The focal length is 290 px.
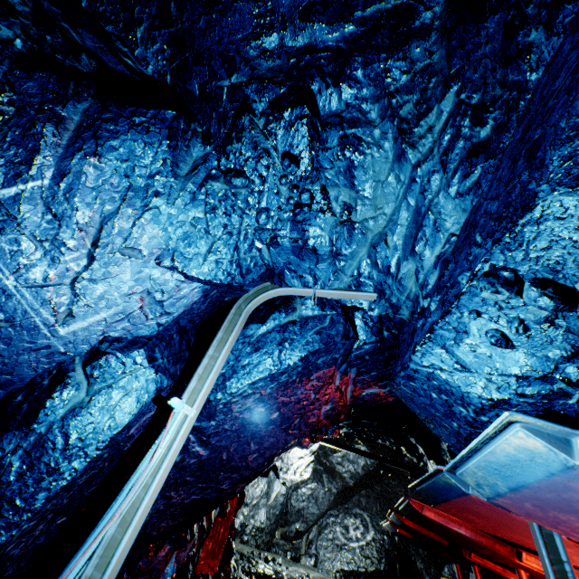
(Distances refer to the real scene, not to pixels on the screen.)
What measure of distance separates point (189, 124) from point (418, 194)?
2.24 m

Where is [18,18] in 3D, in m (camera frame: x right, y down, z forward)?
(-1.98, -1.98, 2.12)

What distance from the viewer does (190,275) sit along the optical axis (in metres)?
3.19

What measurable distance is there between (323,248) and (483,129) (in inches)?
68.7

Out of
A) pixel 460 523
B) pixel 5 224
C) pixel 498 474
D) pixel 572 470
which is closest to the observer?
pixel 572 470

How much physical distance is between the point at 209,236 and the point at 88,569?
2.91m

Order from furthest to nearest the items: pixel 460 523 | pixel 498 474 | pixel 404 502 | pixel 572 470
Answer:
pixel 404 502 → pixel 460 523 → pixel 498 474 → pixel 572 470

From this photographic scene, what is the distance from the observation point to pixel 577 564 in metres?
3.70

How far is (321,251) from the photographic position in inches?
133

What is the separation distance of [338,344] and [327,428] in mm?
1565

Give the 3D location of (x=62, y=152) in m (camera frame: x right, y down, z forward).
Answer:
(-1.79, -1.08, 2.29)

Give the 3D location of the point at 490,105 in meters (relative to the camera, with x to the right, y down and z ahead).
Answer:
(1.41, -1.29, 2.03)

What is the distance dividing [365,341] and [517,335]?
6.72ft

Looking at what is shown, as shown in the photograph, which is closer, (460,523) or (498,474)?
(498,474)

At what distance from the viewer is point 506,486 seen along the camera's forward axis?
2432 mm

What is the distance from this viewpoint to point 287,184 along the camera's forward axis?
302cm

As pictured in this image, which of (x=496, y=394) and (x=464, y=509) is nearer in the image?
(x=496, y=394)

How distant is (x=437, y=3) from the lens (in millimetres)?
2115

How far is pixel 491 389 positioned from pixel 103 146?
3565 mm

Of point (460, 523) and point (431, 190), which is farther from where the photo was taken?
point (460, 523)

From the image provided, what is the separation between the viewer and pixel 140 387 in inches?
119

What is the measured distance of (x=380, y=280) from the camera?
3.30 meters

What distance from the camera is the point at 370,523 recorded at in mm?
14969
